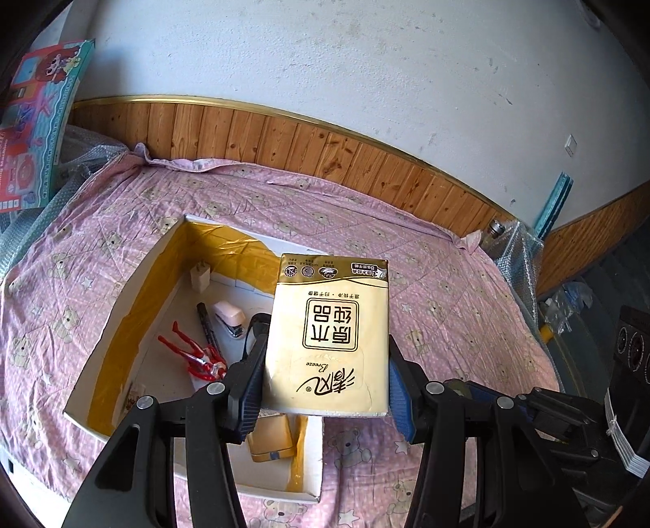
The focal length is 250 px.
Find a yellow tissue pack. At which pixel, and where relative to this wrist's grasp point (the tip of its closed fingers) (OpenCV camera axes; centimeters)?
[329, 325], offset (0.2, -1.4, -2.8)

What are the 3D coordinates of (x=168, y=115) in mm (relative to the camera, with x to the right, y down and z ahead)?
(-450, -460, 502)

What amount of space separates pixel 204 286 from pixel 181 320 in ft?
0.231

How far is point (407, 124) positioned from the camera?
0.611 meters

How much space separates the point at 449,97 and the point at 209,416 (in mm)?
856

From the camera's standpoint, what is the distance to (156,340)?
0.937 ft

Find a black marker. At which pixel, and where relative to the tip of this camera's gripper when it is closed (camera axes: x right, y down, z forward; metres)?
(207, 329), offset (-0.166, 0.042, 0.191)

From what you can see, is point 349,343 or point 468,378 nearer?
point 349,343

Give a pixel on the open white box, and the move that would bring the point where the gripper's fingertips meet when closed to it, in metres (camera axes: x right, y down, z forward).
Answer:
(121,329), offset (-0.224, 0.025, 0.072)

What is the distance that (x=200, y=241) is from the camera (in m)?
0.341

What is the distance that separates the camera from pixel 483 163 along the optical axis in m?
0.694

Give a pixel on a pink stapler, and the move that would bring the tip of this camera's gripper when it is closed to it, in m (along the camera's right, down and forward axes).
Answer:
[229,317], offset (-0.129, 0.022, 0.187)

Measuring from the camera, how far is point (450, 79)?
0.496 metres

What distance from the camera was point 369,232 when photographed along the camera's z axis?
699 mm

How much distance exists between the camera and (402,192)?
770mm

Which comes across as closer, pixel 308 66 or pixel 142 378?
pixel 142 378

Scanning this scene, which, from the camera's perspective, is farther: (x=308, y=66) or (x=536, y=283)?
(x=536, y=283)

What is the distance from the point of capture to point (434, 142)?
0.652m

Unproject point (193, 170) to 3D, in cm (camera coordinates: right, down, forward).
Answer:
(-37.5, -30.0, 59.7)

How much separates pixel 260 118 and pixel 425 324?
0.668 m

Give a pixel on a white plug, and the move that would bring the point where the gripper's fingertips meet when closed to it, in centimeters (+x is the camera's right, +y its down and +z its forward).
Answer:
[199, 278], offset (-19.2, -3.0, 22.0)

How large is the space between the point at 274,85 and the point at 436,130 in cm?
49.6
